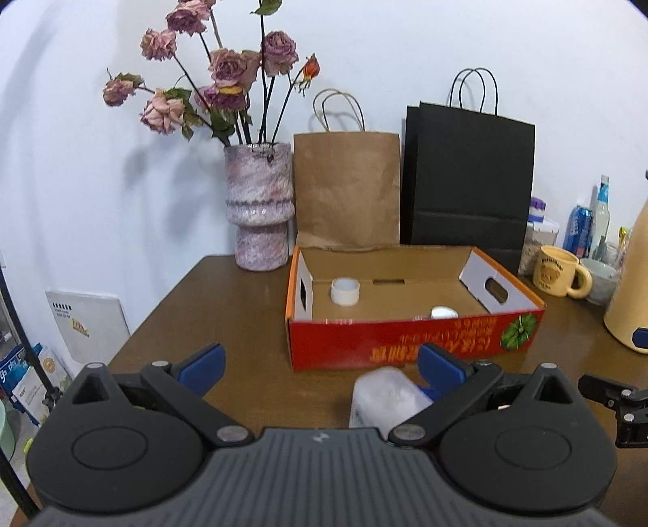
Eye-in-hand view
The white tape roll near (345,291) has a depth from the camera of 0.453 m.
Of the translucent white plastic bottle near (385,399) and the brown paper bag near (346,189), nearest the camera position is the translucent white plastic bottle.
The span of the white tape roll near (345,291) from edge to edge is 0.045 m.
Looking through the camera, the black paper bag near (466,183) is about 0.492 m away.
